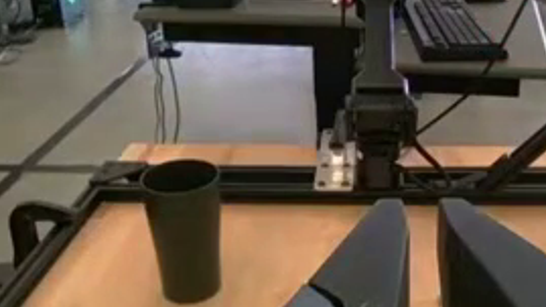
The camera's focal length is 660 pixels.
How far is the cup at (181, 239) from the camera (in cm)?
66.0
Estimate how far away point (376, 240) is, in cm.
8.8
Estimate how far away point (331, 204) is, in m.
0.837
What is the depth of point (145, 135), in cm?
299.8
